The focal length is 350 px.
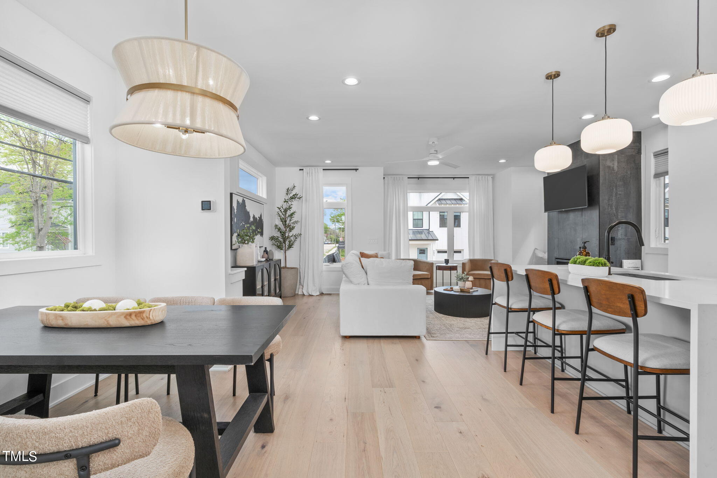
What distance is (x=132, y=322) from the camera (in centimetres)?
161

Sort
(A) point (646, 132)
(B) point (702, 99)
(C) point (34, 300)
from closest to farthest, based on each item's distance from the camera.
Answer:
(B) point (702, 99) < (C) point (34, 300) < (A) point (646, 132)

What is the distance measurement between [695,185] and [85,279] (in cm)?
574

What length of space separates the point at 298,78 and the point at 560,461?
131 inches

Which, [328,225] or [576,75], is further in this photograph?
[328,225]

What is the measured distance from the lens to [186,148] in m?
1.64

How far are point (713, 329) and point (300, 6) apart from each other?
266 centimetres

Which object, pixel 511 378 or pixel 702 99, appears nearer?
pixel 702 99

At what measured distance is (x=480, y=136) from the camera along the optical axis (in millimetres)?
5074

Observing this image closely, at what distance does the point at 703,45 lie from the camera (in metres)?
2.69

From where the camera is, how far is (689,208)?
12.2 ft

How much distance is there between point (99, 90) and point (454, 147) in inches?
157

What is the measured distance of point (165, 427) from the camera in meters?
1.25

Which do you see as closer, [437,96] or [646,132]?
[437,96]

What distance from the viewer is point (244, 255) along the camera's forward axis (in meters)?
4.88

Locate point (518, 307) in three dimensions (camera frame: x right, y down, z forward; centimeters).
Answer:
(137, 59, 302)

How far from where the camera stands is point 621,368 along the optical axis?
2359mm

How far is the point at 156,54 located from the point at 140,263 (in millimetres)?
2419

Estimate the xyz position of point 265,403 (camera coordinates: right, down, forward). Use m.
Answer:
(-0.53, 0.94, 2.03)

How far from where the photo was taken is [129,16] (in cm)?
229

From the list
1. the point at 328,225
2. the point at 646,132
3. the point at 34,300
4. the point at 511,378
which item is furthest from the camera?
the point at 328,225

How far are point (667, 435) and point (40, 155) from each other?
4.23 m

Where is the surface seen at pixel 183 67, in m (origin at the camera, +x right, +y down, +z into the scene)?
(-0.62, -0.61, 1.26)
